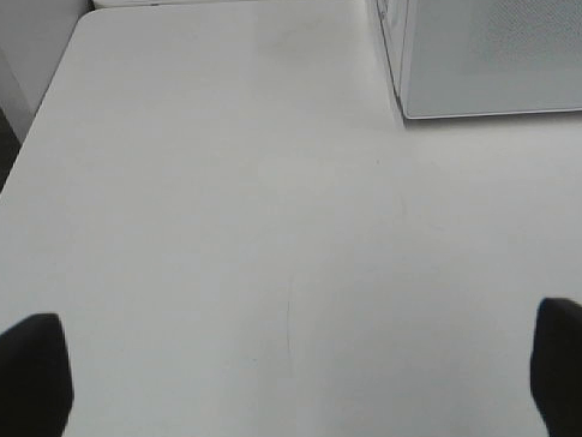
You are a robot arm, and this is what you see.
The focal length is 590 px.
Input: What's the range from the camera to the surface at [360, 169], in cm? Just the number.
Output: 51.8
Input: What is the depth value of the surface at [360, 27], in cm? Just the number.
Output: 66.8
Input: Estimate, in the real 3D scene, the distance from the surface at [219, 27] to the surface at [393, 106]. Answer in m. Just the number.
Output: 0.245
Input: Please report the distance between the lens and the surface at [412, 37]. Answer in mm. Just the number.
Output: 477
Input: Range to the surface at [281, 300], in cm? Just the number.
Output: 43.5
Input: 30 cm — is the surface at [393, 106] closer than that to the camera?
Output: nope
